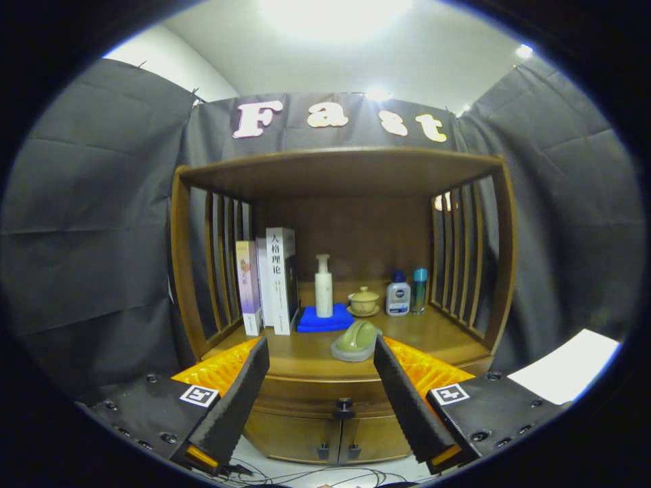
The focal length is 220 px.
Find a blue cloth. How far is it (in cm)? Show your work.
Position in the image: (311, 324)
Endpoints: (300, 320), (352, 315)
Apparent size = sqrt((352 - 300)**2 + (320 - 315)**2) = 52 px
True size ~ 12.3 cm
Distance = focal length * true size / apparent size = 220 * 12.3 / 52 = 52.0 cm
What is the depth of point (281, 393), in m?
0.298
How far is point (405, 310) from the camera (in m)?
0.534
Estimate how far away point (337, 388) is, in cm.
28.5
